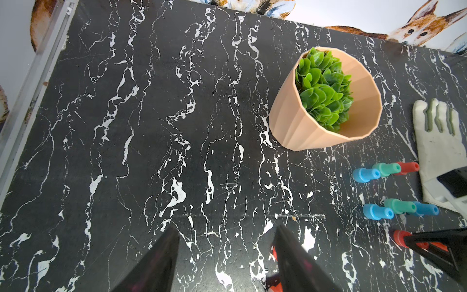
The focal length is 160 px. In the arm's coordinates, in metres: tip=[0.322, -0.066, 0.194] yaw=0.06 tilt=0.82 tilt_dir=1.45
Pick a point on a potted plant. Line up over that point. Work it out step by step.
Potted plant: pixel (304, 121)
Where the gripper would land: (207, 214)
Gap right in the image ≈ 0.112 m
Gap up in the image ≈ 0.108 m
Image right, in the arm's axes = (cos(yaw), sin(yaw)) = (cos(0.06), sin(0.06)) = (0.998, 0.060)
Image up, in the arm's axes = (-sin(yaw), cos(yaw)) = (-0.060, 0.998)
Move = gap right × image right + gap up × image up = 0.112 × (0.998, 0.060) + 0.108 × (-0.060, 0.998) = (0.105, 0.115) m
Goal = tip + move = (0.322, -0.066) + (0.105, 0.115) = (0.427, 0.049) m
Distance to move = √(0.105² + 0.115²) = 0.156 m
Lined up already (within 0.02 m)? 0.156 ≥ 0.02, so no
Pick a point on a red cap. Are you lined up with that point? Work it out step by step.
Red cap: pixel (409, 166)
Where the gripper would land: (207, 214)
Gap right in the image ≈ 0.384 m
Gap up in the image ≈ 0.074 m
Image right, in the arm's axes = (cos(yaw), sin(yaw)) = (cos(0.06), sin(0.06)) = (0.998, 0.060)
Image up, in the arm's axes = (-sin(yaw), cos(yaw)) = (-0.060, 0.998)
Move = gap right × image right + gap up × image up = 0.384 × (0.998, 0.060) + 0.074 × (-0.060, 0.998) = (0.379, 0.097) m
Goal = tip + move = (0.322, -0.066) + (0.379, 0.097) = (0.701, 0.031) m
Distance to move = √(0.379² + 0.097²) = 0.391 m
Lined up (within 0.02 m)? 0.391 ≥ 0.02, so no
